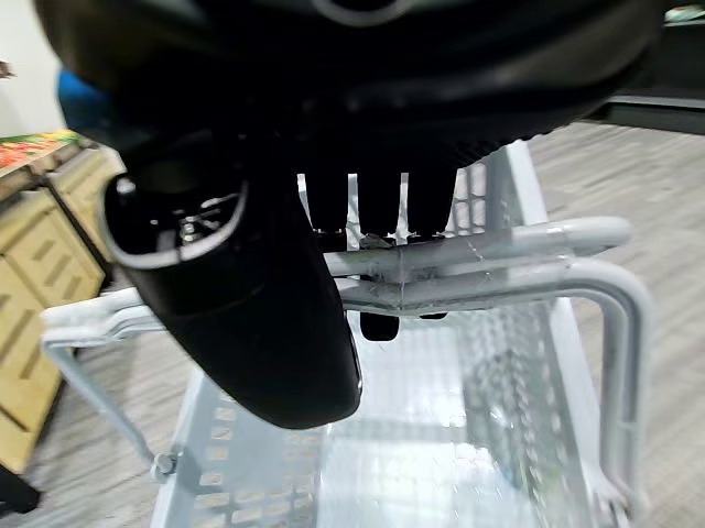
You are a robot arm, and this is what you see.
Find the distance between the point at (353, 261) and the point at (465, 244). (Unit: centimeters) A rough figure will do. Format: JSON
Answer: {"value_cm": 3}
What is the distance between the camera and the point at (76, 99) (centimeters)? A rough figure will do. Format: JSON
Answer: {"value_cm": 5}
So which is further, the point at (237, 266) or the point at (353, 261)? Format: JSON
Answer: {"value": "point at (353, 261)"}
